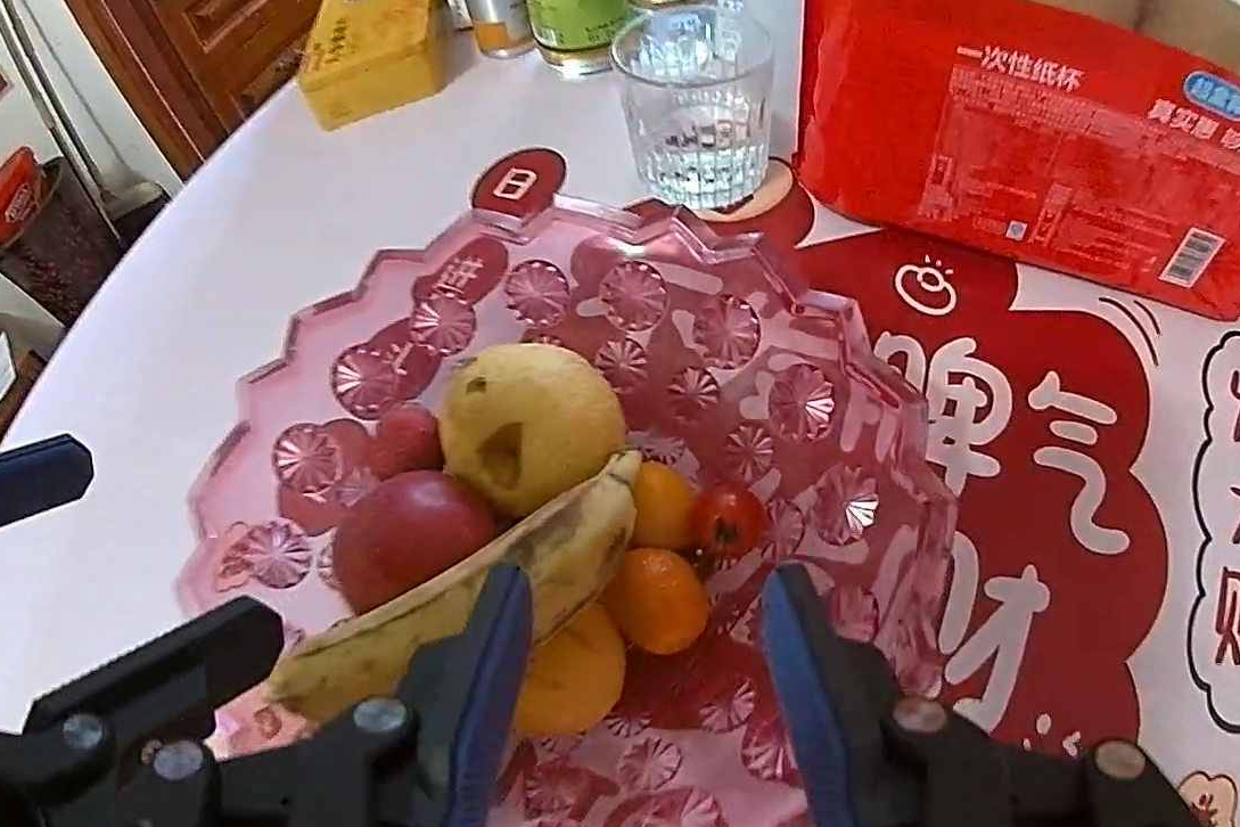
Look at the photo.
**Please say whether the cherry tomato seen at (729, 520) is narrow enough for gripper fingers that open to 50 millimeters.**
yes

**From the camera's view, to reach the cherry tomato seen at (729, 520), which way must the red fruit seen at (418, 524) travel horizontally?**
right

